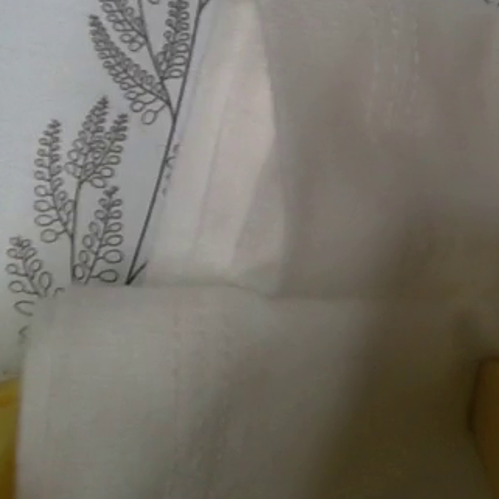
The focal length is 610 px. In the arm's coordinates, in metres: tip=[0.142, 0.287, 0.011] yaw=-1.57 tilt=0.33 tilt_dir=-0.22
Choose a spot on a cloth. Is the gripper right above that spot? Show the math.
Cloth: pixel (423, 185)
Spot straight below the gripper: (282, 394)
Gap right in the image ≈ 0.019 m
Gap up in the image ≈ 0.033 m
Image right, in the arm's axes = (cos(yaw), sin(yaw)) = (cos(-1.57), sin(-1.57)) = (0.001, -1.000)
Image up, in the arm's axes = (-sin(yaw), cos(yaw)) = (1.000, 0.001)
Move = gap right × image right + gap up × image up = 0.019 × (0.001, -1.000) + 0.033 × (1.000, 0.001) = (0.033, -0.019) m
Target = tip + move = (0.142, 0.287) + (0.033, -0.019) = (0.175, 0.268) m
Distance to move = √(0.033² + (-0.019)²) = 0.038 m
Lined up (within 0.02 m)? 0.038 ≥ 0.02, so no
